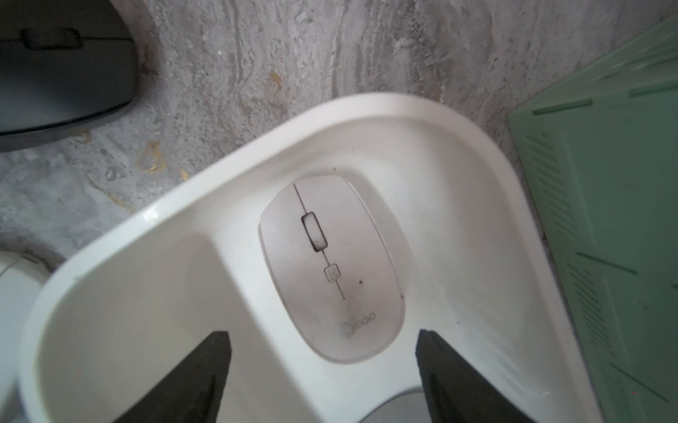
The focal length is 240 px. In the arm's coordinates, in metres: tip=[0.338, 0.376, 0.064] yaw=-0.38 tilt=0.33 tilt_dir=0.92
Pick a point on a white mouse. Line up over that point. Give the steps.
White mouse: at (330, 266)
Where the gripper would land: (327, 287)
Gap right in the picture: about 0.001 m
Gap up in the picture: about 0.012 m
Picture right, in the arm's axes = (cos(yaw), sin(yaw)) = (cos(-0.38), sin(-0.38)) = (0.929, -0.371)
Picture up, in the arm's axes = (-sin(yaw), cos(yaw)) = (0.371, 0.929)
Move = gap right * picture right + gap up * picture up = 0.001 * (0.929, -0.371) + 0.012 * (0.371, 0.929) = (0.005, 0.011) m
Target = tip + move = (0.338, 0.376) + (0.005, 0.011) = (0.343, 0.387) m
Distance to move = sqrt(0.005^2 + 0.011^2) = 0.012 m
Already lined up (within 0.02 m)? 0.012 < 0.02, so yes
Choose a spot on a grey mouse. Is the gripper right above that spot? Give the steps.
Grey mouse: at (69, 66)
Where the gripper would land: (327, 287)
Gap right in the picture: about -0.104 m
Gap up in the picture: about 0.101 m
Picture right, in the arm's axes = (cos(yaw), sin(yaw)) = (cos(-0.38), sin(-0.38)) = (0.929, -0.371)
Picture up, in the arm's axes = (-sin(yaw), cos(yaw)) = (0.371, 0.929)
Move = gap right * picture right + gap up * picture up = -0.104 * (0.929, -0.371) + 0.101 * (0.371, 0.929) = (-0.059, 0.132) m
Target = tip + move = (0.338, 0.376) + (-0.059, 0.132) = (0.279, 0.508) m
Distance to move = sqrt((-0.059)^2 + 0.132^2) = 0.145 m
Lined up (within 0.02 m)? 0.145 >= 0.02, so no
